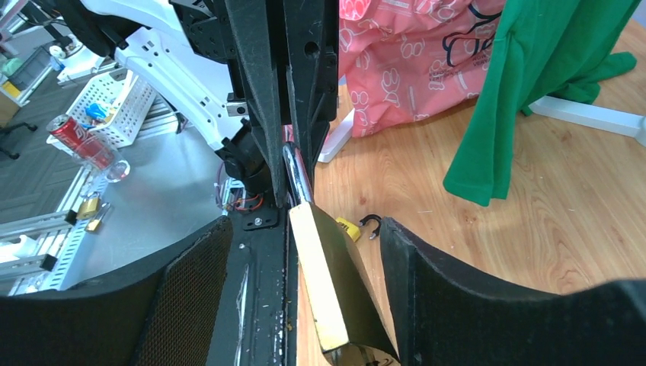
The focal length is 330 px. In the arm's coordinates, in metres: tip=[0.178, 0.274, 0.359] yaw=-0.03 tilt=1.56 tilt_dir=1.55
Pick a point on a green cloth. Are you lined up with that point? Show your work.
Green cloth: pixel (557, 34)
Spot straight below the gripper: below the picture
Error right in the picture ≈ 0.262 m
Error up in the picture ≈ 0.296 m
Picture right, in the arm's axes = (cos(yaw), sin(yaw)) = (cos(-0.03), sin(-0.03)) = (1.000, -0.030)
Picture up, in the arm's axes = (-sin(yaw), cos(yaw)) = (0.030, 1.000)
Move = error right · picture right + error up · picture up = 0.262 · (1.000, -0.030) + 0.296 · (0.030, 1.000) = (0.271, 0.288) m
Goal = tip + move = (0.178, 0.274) + (0.271, 0.288) = (0.449, 0.562) m
Length of the move = √(0.271² + 0.288²) = 0.395 m
Lined up (within 0.02 m)? 0.395 ≥ 0.02, so no
